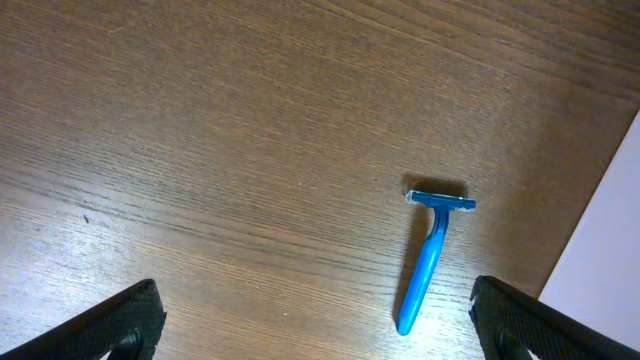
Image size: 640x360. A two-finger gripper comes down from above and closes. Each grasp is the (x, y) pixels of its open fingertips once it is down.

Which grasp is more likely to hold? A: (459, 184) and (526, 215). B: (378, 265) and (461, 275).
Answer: B

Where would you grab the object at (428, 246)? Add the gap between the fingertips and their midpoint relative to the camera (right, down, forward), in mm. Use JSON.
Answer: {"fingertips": [[395, 266], [447, 266]], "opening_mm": 37, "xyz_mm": [70, 60, 226]}

